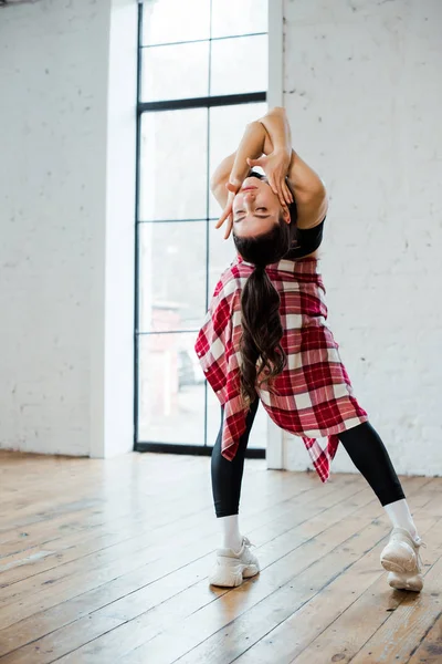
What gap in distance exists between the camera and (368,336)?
405 centimetres

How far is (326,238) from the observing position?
412 cm

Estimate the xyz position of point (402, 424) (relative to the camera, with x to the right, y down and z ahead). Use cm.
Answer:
(90, 46, 399)

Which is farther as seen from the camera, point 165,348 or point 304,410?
point 165,348

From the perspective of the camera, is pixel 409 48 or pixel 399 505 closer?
pixel 399 505

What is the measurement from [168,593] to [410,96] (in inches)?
114

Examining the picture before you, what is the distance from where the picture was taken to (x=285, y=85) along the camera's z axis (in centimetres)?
418

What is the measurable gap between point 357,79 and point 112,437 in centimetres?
234

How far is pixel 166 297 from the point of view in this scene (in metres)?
4.80

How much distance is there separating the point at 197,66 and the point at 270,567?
131 inches

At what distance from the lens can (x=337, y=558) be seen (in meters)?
2.36

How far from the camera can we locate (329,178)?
162 inches

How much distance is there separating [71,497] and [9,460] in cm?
115

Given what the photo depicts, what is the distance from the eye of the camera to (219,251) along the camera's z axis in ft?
15.3

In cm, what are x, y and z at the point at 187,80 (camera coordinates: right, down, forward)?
(-20, -148, 476)

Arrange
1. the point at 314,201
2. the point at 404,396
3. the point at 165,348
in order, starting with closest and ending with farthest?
1. the point at 314,201
2. the point at 404,396
3. the point at 165,348

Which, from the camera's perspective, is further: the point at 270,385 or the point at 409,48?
the point at 409,48

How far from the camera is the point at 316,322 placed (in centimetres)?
208

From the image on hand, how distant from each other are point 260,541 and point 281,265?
0.96 meters

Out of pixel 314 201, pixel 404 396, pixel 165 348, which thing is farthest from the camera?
pixel 165 348

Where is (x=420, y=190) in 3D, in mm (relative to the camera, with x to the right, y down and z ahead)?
(981, -693, 3977)

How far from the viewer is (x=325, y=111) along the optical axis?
4117 millimetres

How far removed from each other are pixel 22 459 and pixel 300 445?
4.99ft
